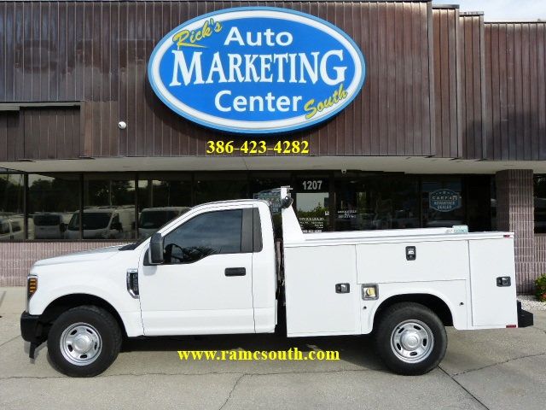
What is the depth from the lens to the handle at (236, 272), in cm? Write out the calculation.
Opposite edges: (224, 272), (246, 271)
Real size parallel to the image plane ≈ 23.0 cm
Apparent size = √((246 - 224)² + (272 - 271)²) = 22 px
Focal length ≈ 440 px
Depth = focal length × real size / apparent size = 440 × 23.0 / 22 = 460.0 cm
